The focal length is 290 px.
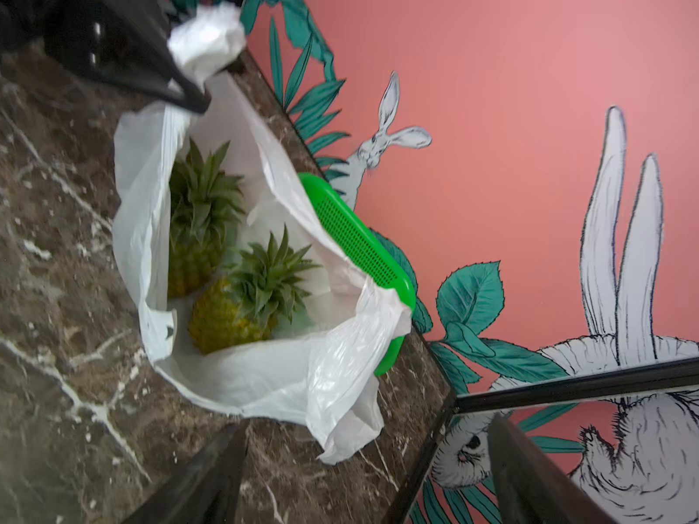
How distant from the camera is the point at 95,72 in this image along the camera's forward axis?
197 millimetres

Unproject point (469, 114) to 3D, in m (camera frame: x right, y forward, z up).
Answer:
(0.242, 0.583, 0.275)

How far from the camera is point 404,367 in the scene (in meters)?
0.70

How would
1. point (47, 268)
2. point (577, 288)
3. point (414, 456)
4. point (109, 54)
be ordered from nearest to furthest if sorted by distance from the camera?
point (109, 54) < point (47, 268) < point (577, 288) < point (414, 456)

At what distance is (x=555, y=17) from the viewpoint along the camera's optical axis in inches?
18.26

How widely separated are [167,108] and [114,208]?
340 mm

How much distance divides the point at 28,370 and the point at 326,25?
0.80m

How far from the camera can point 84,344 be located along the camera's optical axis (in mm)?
391

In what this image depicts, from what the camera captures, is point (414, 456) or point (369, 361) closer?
point (369, 361)

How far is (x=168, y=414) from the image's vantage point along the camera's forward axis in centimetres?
41.0

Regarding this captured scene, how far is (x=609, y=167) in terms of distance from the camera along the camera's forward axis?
475mm

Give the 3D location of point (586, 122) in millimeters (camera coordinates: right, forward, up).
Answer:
(398, 477, 218)

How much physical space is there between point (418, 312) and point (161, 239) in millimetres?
681

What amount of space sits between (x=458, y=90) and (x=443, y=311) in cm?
48.4

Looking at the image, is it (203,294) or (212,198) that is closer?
(212,198)

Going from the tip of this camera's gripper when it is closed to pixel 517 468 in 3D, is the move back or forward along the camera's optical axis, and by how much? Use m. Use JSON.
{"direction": "back", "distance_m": 0.020}

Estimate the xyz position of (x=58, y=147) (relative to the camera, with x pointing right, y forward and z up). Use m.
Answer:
(-0.436, 0.465, 0.161)

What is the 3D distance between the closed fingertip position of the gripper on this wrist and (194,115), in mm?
235

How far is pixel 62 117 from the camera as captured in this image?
0.49m

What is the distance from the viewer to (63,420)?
353 mm

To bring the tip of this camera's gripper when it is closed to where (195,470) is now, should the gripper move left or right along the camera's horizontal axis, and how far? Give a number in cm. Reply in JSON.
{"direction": "left", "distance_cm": 4.1}

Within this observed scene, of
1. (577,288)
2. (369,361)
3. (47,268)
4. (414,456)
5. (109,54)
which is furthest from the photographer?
(414,456)

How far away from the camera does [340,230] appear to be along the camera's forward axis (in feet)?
2.25

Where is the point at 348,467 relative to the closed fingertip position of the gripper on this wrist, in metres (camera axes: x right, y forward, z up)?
(-0.006, 0.431, -0.296)

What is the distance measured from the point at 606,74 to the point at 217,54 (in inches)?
22.36

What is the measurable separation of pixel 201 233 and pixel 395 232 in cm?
53.2
